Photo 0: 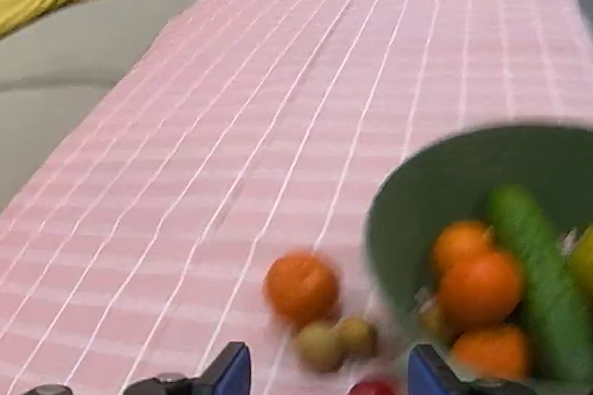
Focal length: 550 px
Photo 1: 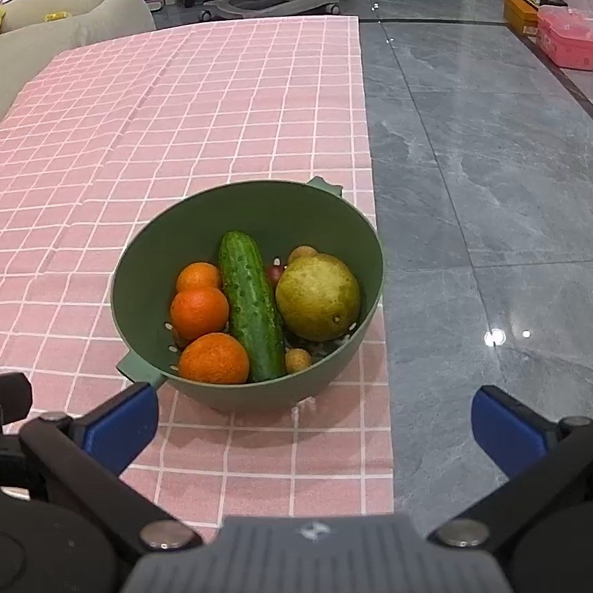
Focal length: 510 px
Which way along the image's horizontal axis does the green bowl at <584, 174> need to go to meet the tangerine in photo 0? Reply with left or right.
left
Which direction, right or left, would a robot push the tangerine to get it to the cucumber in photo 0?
right
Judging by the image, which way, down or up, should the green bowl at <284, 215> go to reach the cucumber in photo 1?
down
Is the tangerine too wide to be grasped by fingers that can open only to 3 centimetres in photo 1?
yes
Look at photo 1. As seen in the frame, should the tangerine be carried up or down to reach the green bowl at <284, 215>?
up
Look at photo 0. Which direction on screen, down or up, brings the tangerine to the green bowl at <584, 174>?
up
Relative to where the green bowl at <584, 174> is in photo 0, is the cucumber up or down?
down
